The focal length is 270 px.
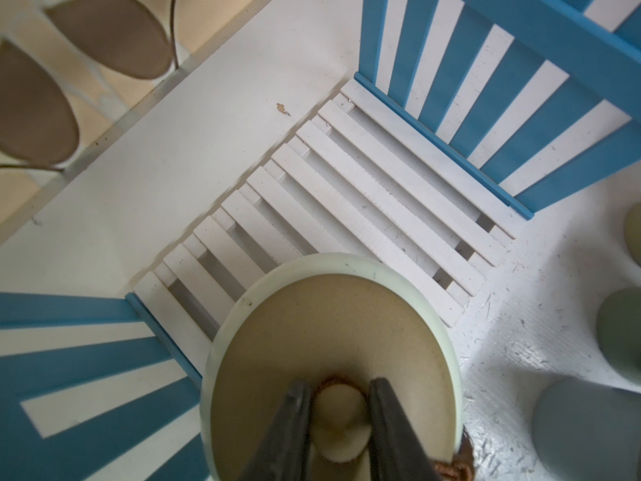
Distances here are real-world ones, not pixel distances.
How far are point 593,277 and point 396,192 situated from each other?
194 millimetres

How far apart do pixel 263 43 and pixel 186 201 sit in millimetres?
188

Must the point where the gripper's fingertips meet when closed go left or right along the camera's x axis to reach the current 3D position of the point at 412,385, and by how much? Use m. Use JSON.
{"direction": "right", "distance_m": 0.027}

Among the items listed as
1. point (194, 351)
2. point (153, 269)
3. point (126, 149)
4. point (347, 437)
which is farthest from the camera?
point (126, 149)

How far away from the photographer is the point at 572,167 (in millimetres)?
169

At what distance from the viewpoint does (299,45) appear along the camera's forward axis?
30.2cm

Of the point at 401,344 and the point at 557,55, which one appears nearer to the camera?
the point at 401,344

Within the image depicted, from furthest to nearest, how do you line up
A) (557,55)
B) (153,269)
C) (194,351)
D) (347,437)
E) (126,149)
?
(126,149)
(153,269)
(194,351)
(557,55)
(347,437)

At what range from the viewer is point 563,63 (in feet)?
0.432

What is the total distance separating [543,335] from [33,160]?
0.495 m

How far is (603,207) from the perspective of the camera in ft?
0.786

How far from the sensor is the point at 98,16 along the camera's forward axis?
0.255m

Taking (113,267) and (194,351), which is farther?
(113,267)

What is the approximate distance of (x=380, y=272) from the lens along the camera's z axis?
116 millimetres

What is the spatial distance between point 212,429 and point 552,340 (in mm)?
266

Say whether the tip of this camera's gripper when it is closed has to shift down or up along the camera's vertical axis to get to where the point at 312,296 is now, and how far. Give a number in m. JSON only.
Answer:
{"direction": "up", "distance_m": 0.029}

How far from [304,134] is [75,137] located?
0.236 meters

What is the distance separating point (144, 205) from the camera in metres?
0.268

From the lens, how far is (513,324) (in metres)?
0.221

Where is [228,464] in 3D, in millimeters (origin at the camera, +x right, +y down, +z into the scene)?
(-33, 77, 102)

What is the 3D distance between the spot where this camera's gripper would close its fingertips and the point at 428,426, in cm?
3.6

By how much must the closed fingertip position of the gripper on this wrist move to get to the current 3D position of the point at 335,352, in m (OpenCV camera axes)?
(-0.002, -0.011, 0.004)

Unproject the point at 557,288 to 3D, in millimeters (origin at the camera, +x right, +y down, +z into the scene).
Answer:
(214, 41, 225)

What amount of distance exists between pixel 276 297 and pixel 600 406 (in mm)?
228

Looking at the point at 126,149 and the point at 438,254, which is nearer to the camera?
the point at 438,254

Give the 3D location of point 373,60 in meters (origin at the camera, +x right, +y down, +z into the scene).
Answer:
(0.050, -0.155, 0.243)

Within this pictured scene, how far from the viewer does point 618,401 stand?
160 mm
